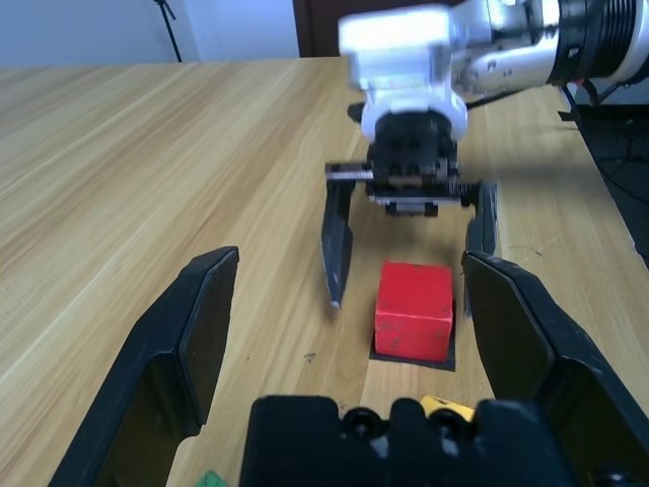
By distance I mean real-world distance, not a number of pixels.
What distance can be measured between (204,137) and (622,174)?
1.72 meters

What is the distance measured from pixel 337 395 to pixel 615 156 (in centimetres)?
194.8

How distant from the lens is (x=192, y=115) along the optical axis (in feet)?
1.83

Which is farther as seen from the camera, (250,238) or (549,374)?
(250,238)

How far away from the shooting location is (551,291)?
255 mm

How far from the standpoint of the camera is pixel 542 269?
270mm

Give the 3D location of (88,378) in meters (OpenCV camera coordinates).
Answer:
(-0.141, 0.080, 0.236)

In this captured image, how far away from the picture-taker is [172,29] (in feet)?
6.95

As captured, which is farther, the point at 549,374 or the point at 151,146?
the point at 151,146

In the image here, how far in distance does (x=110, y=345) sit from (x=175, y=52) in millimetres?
2263

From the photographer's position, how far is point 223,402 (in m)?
0.22

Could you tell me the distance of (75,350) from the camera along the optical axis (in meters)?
0.25

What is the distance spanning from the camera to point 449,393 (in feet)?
0.69

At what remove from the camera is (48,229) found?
0.37 m

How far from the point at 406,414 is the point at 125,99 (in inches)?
28.72

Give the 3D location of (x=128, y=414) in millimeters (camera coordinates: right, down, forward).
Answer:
(-32, 28, 64)

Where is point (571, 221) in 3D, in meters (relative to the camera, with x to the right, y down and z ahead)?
(0.189, -0.018, 0.304)

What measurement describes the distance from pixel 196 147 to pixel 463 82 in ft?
1.07

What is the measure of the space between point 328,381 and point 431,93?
0.577 feet

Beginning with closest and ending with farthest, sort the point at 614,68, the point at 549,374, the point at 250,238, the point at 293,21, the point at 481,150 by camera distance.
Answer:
the point at 549,374
the point at 614,68
the point at 250,238
the point at 481,150
the point at 293,21

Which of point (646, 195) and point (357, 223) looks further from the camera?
point (646, 195)

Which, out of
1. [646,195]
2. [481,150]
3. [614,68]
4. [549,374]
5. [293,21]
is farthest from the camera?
[293,21]

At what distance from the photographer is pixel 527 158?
380 millimetres
